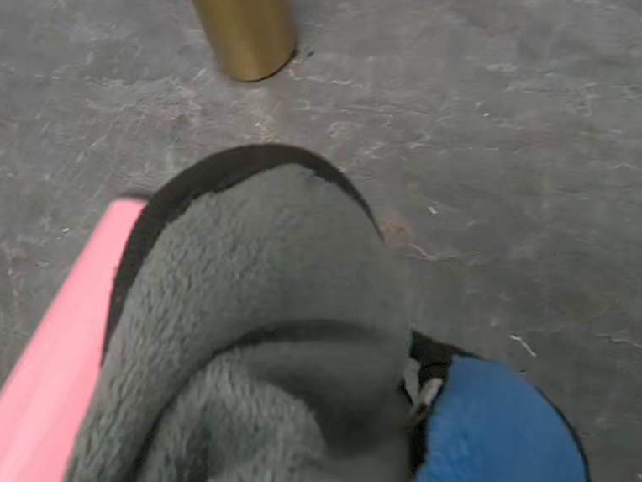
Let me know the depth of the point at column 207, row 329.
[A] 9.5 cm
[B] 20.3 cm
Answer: [A] 9.5 cm
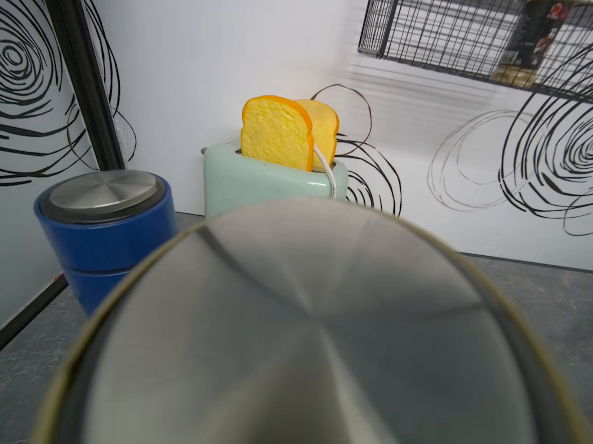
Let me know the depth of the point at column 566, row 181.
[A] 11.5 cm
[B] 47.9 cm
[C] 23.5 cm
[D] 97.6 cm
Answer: [B] 47.9 cm
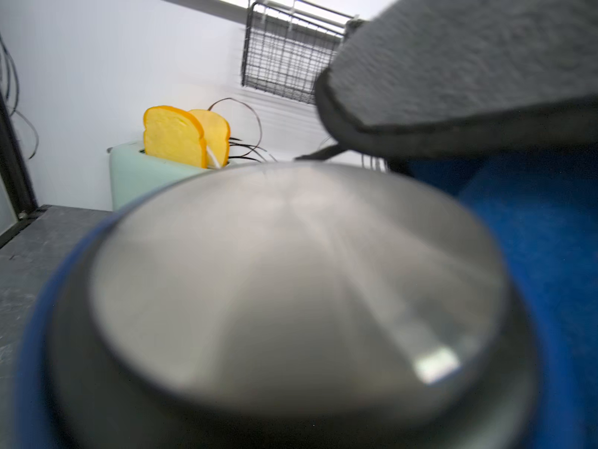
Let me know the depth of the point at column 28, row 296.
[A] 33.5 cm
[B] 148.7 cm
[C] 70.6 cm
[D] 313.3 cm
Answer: [A] 33.5 cm
